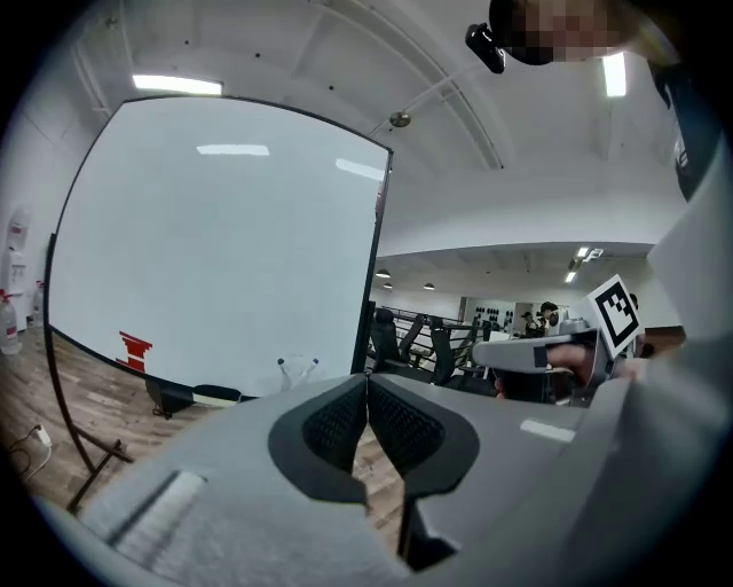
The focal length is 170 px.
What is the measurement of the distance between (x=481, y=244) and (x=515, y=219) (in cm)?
58.5

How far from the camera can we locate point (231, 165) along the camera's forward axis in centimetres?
34.0

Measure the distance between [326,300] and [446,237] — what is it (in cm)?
278.7

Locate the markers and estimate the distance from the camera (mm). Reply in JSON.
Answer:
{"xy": [288, 378], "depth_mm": 375}

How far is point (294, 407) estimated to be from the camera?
2.47 inches

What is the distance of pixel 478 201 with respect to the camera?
217.5cm

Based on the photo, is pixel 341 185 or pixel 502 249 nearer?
pixel 341 185

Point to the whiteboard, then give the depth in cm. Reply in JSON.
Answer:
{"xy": [219, 253], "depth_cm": 34.6}

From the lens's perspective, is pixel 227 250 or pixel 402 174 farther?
pixel 402 174

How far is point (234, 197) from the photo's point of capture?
35.3 cm

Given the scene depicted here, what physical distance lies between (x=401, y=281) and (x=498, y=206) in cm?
320.4

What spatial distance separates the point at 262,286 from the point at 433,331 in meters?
1.840

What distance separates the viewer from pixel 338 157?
0.467 m

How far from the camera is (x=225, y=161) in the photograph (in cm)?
32.9

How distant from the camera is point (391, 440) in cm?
7.7

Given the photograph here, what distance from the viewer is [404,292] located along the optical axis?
16.478 ft

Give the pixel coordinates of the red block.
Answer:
(134, 347)

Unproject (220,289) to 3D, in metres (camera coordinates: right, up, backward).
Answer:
(-0.349, 0.002, -0.349)

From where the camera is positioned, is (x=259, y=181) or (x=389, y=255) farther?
(x=389, y=255)

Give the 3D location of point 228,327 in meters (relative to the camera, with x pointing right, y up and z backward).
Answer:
(-0.334, -0.091, -0.357)
